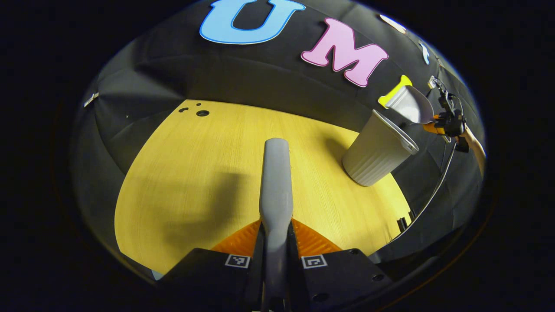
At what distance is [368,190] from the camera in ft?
1.36

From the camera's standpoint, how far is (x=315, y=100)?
1.886 feet

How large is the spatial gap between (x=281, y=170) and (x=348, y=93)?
628mm

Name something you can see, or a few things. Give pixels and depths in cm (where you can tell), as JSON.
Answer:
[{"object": "grey broom", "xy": [275, 182], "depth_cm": 13.2}, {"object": "cable", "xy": [430, 200]}, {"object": "dustpan", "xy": [409, 108]}, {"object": "yellow desktop", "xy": [195, 173], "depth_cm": 28.3}, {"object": "bin", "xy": [377, 149], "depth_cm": 32.2}]

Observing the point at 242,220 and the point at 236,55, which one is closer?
the point at 242,220

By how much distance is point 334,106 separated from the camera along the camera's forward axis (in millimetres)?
603

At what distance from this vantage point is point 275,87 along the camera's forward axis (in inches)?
19.85

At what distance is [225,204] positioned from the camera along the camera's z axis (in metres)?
0.26

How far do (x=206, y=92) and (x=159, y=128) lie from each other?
263mm

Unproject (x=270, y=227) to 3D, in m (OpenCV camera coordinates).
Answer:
(-0.005, 0.068, 0.106)

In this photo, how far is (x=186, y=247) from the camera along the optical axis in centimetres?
16.1

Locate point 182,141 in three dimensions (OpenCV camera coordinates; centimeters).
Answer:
(-27.3, -5.5, 33.4)

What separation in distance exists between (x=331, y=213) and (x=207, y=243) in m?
0.30

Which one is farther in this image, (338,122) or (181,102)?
(338,122)

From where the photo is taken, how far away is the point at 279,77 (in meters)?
0.46

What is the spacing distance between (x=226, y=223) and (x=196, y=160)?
7.51 inches

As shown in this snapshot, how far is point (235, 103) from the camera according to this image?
56.9 centimetres
